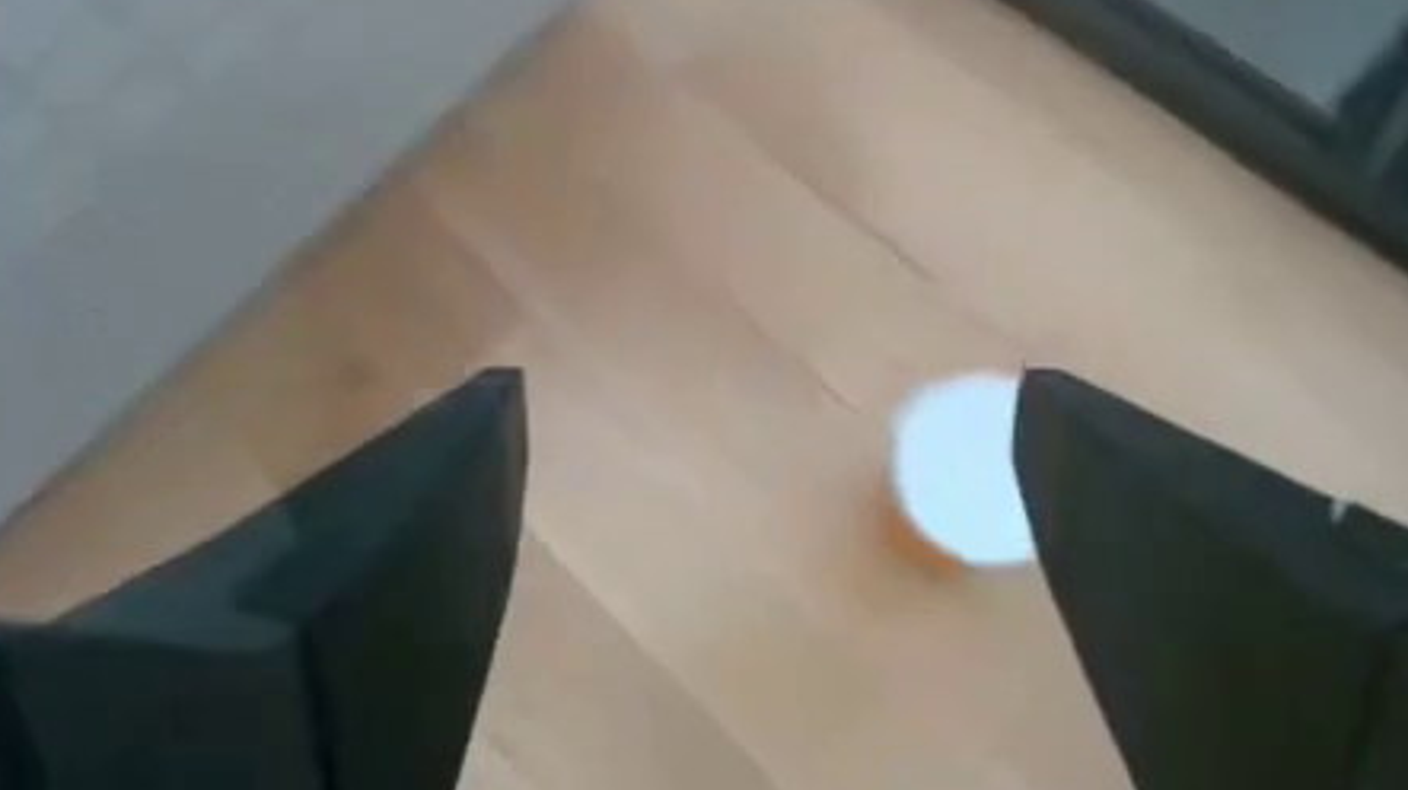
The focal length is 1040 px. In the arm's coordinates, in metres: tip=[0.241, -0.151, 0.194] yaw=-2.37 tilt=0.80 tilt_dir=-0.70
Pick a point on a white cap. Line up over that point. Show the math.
White cap: pixel (957, 469)
Where the gripper would land: (773, 616)
Error right in the picture ≈ 0.043 m
Error up in the picture ≈ 0.026 m
Picture right, in the arm's axes = (cos(yaw), sin(yaw)) = (cos(-2.37), sin(-2.37)) = (-0.717, -0.697)
Picture up, in the arm's axes = (-sin(yaw), cos(yaw)) = (0.697, -0.717)
Move = error right × picture right + error up × picture up = 0.043 × (-0.717, -0.697) + 0.026 × (0.697, -0.717) = (-0.013, -0.049) m
Goal = tip + move = (0.241, -0.151) + (-0.013, -0.049) = (0.228, -0.200) m
Length of the move = √((-0.013)² + (-0.049)²) = 0.051 m
Lined up before moving (within 0.02 m)? 0.051 ≥ 0.02, so no
